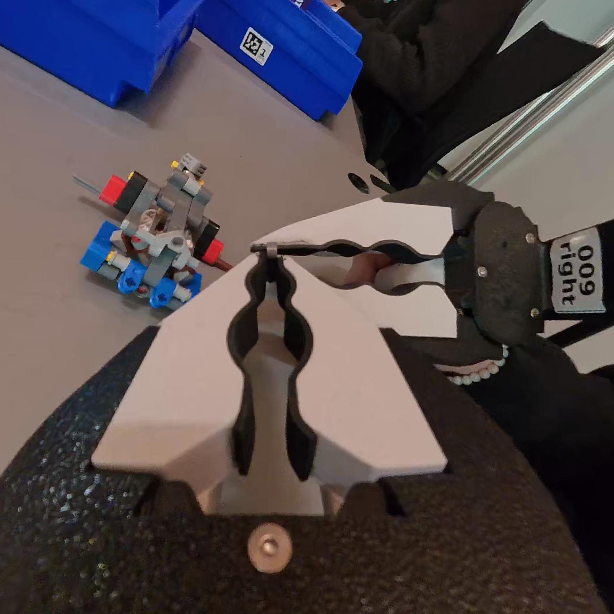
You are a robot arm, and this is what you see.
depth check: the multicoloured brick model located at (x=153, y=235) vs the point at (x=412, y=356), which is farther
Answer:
the multicoloured brick model located at (x=153, y=235)
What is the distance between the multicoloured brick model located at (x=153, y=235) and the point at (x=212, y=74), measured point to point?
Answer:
~0.306m
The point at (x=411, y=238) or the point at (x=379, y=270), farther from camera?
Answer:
the point at (x=379, y=270)
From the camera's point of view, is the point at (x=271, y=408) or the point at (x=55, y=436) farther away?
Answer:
the point at (x=271, y=408)
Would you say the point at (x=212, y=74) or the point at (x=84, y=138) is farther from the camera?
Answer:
the point at (x=212, y=74)
